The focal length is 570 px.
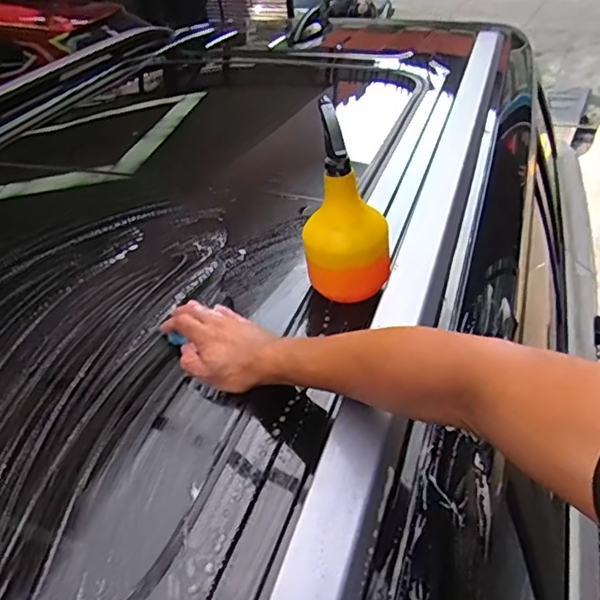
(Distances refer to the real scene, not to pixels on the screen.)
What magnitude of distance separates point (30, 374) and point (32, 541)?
0.212 m

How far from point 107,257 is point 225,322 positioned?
11.48 inches

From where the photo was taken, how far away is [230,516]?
0.519 m

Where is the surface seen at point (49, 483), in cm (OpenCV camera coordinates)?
(-24.4, 17.8, 55.3)

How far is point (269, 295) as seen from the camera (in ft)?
2.487

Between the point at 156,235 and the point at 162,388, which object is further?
the point at 156,235

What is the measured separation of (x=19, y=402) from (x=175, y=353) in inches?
6.96

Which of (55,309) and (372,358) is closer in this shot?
(372,358)

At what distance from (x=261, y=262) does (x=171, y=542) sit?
414 mm

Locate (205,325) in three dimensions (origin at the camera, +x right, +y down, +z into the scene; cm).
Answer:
(-10.8, 3.0, 65.4)

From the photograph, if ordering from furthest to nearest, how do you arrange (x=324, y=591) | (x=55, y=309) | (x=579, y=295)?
(x=579, y=295) → (x=55, y=309) → (x=324, y=591)

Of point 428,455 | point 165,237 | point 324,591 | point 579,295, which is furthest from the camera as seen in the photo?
point 579,295

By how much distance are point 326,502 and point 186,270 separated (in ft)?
1.435

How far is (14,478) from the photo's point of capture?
22.01 inches

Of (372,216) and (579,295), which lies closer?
(372,216)

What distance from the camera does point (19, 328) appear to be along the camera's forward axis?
730 millimetres

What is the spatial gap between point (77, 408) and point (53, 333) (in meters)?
0.141

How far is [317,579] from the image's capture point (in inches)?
16.50

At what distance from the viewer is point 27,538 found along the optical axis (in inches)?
20.21

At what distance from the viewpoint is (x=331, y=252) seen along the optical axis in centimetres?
67.7

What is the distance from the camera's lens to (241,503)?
1.733 ft

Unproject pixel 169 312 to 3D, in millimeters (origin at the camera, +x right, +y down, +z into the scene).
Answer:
(-169, 17, 737)

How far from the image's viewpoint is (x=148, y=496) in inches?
21.15
